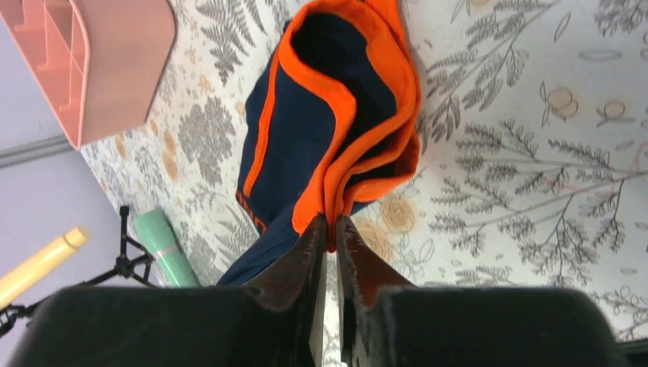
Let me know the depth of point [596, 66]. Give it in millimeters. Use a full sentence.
Point [596, 66] appears at a camera distance of 144 millimeters.
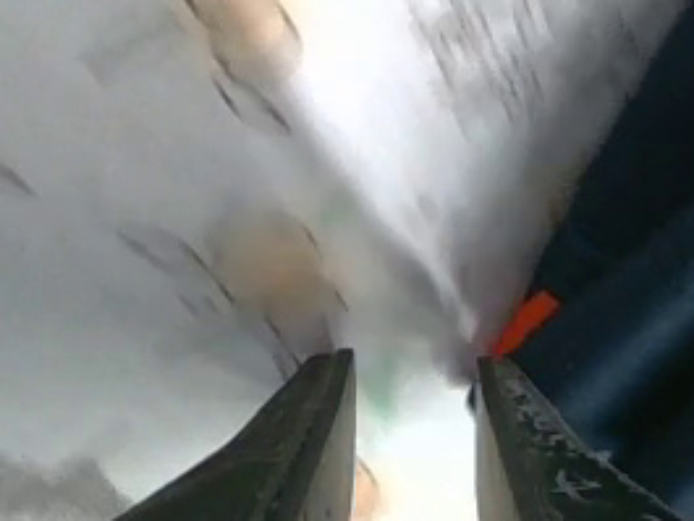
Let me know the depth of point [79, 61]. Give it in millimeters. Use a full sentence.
Point [79, 61] appears at a camera distance of 118 millimeters.
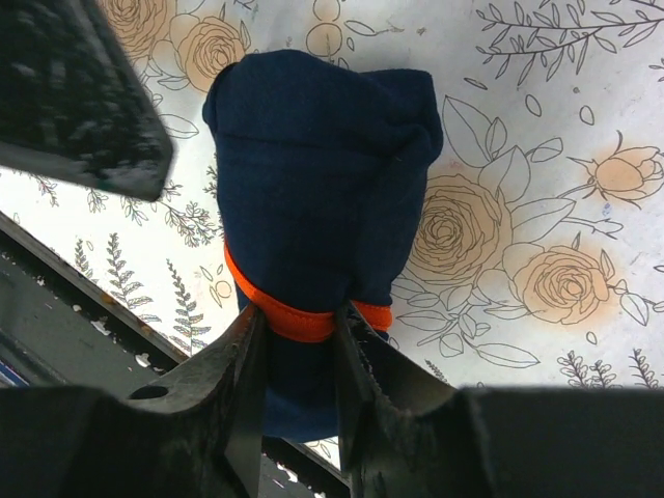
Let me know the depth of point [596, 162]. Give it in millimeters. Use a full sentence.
Point [596, 162] appears at a camera distance of 143 millimeters.
